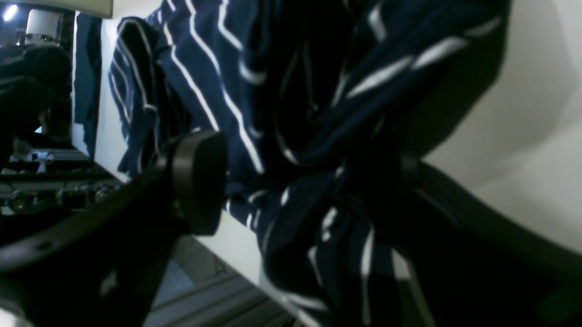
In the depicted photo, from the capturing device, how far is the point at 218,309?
0.27 metres

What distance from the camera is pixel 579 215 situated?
0.07m

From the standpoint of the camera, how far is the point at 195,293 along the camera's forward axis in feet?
0.96

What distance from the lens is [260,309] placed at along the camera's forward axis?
283 millimetres

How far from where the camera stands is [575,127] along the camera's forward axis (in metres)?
0.07
